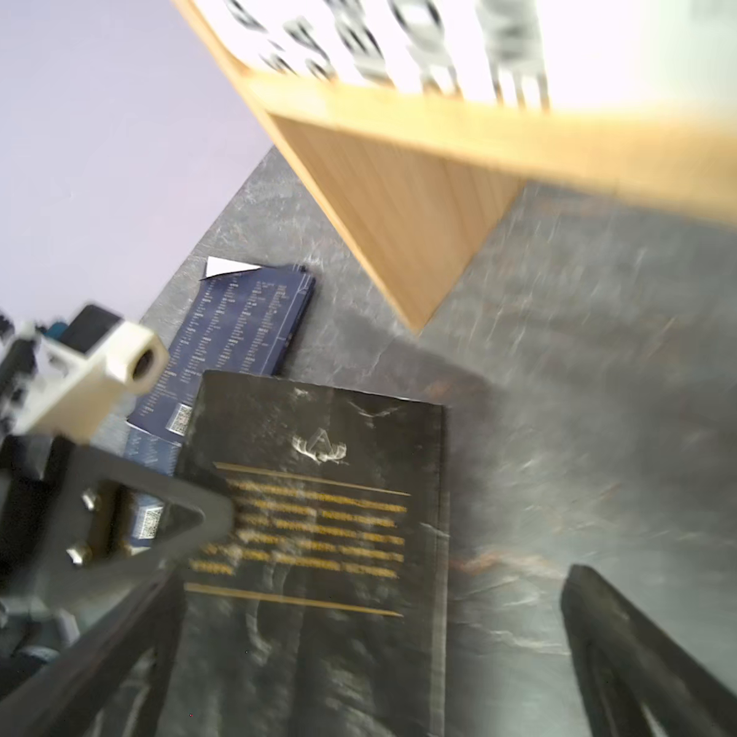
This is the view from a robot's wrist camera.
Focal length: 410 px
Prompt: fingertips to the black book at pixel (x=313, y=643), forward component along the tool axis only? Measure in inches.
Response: 2.1

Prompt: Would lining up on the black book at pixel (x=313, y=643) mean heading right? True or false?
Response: false

